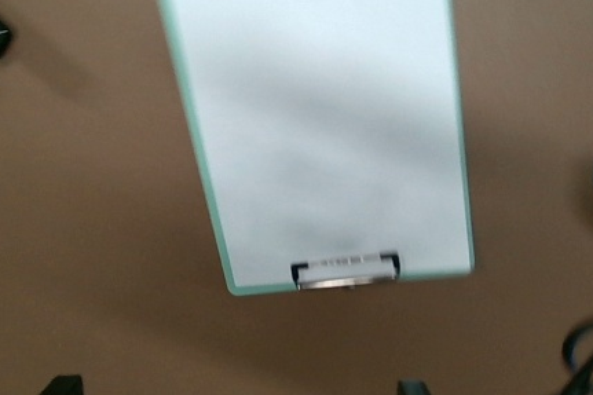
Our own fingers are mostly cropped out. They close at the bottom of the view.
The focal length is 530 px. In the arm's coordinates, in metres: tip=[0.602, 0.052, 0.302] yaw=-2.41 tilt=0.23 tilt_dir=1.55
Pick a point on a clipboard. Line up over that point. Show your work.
Clipboard: pixel (306, 11)
Going straight down, the gripper lands at: (320, 169)
Gap right in the picture ≈ -0.012 m
Gap up in the picture ≈ 0.126 m
Picture right, in the arm's axes = (cos(yaw), sin(yaw)) = (cos(-2.41), sin(-2.41)) = (-0.744, -0.668)
Picture up, in the arm's axes = (-sin(yaw), cos(yaw)) = (0.668, -0.744)
Move = gap right × picture right + gap up × picture up = -0.012 × (-0.744, -0.668) + 0.126 × (0.668, -0.744) = (0.093, -0.086) m
Target = tip + move = (0.602, 0.052) + (0.093, -0.086) = (0.695, -0.034) m
Distance to move = √(0.093² + (-0.086)²) = 0.127 m
Already lined up (within 0.02 m)? 0.127 ≥ 0.02, so no
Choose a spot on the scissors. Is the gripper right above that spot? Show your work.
Scissors: pixel (581, 388)
Going straight down, the gripper lands at: (320, 169)
Gap right in the picture ≈ 0.235 m
Gap up in the picture ≈ -0.198 m
Picture right, in the arm's axes = (cos(yaw), sin(yaw)) = (cos(-2.41), sin(-2.41)) = (-0.744, -0.668)
Picture up, in the arm's axes = (-sin(yaw), cos(yaw)) = (0.668, -0.744)
Move = gap right × picture right + gap up × picture up = 0.235 × (-0.744, -0.668) + (-0.198) × (0.668, -0.744) = (-0.307, -0.010) m
Target = tip + move = (0.602, 0.052) + (-0.307, -0.010) = (0.295, 0.042) m
Distance to move = √((-0.307)² + (-0.010)²) = 0.307 m
Lined up (within 0.02 m)? 0.307 ≥ 0.02, so no
